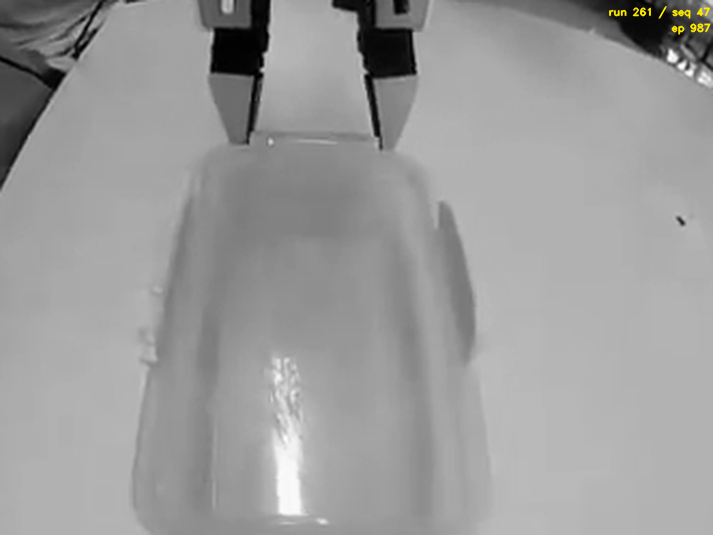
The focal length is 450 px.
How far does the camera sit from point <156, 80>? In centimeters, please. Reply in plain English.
Point <156, 80> sits 37.9 cm from the camera.

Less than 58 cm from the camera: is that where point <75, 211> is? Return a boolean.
True

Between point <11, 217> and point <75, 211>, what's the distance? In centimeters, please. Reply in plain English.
Taking depth into account, point <11, 217> and point <75, 211> are 5.8 cm apart.

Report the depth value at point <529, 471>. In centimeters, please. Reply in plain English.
The camera sees point <529, 471> at a depth of 19.9 cm.

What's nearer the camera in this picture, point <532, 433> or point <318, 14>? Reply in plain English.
Of point <532, 433> and point <318, 14>, the shallower in depth is point <532, 433>.

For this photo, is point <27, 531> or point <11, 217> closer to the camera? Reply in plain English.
Comparing point <27, 531> and point <11, 217>, the smaller distance from the camera belongs to point <27, 531>.

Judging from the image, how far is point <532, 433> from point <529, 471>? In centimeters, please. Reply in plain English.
In the real scene, point <532, 433> and point <529, 471> are separated by 2.1 cm, point to point.

